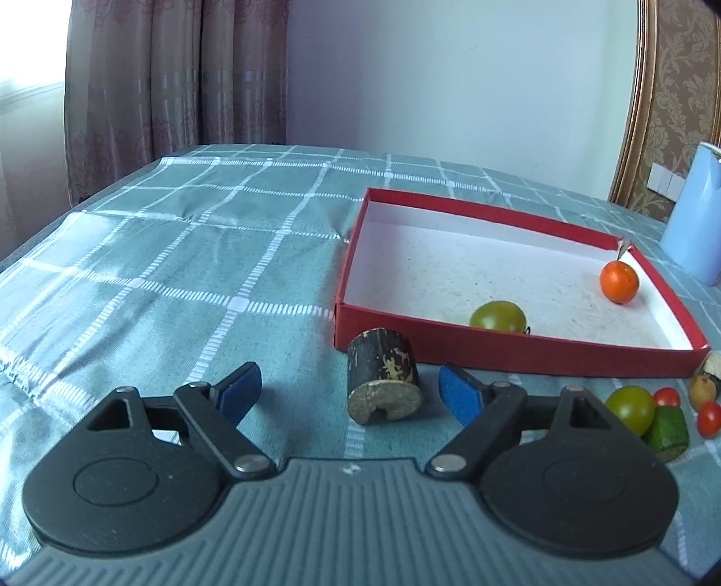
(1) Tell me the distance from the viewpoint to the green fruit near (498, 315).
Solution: 6.9 inches
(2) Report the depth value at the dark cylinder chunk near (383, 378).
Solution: 5.3 inches
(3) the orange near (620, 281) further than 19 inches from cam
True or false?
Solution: false
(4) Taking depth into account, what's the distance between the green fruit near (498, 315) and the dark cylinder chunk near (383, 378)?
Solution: 3.2 inches
